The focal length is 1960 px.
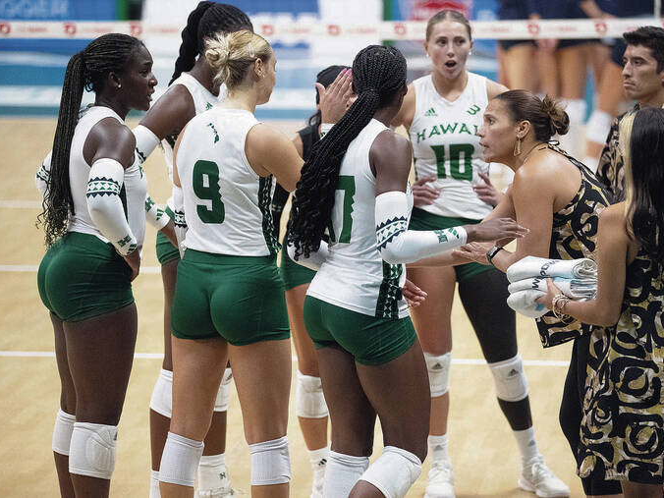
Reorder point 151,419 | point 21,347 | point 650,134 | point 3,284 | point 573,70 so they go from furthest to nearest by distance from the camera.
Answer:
point 573,70 → point 3,284 → point 21,347 → point 151,419 → point 650,134

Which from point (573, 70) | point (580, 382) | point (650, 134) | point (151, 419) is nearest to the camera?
point (650, 134)

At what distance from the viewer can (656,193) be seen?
566 cm

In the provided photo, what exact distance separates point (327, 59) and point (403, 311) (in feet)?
67.5

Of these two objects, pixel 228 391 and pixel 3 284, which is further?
pixel 3 284

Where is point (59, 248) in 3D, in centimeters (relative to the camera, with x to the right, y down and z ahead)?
(-102, 0, 732)

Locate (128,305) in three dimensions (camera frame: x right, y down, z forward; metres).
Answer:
(-0.77, 0.21, 7.40)

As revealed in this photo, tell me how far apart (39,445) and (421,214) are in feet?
7.54

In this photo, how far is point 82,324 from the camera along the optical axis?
7.19 metres

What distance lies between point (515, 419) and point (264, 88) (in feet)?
8.78

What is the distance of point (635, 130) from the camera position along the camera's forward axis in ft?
18.5

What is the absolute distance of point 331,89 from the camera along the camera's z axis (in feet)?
23.1

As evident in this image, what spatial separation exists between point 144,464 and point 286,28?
14.4 meters

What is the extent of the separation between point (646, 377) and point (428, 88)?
3.86 m

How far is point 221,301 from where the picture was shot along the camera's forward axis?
6.71 m

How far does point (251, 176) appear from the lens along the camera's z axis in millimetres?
6699

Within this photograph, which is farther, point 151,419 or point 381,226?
point 151,419

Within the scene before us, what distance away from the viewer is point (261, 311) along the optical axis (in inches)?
269

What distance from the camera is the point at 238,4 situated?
90.3 feet

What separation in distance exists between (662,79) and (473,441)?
2409 mm

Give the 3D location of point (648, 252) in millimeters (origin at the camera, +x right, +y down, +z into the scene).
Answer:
(921, 11, 5707)

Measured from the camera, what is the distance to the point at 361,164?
6.30 m

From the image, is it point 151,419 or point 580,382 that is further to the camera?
point 151,419
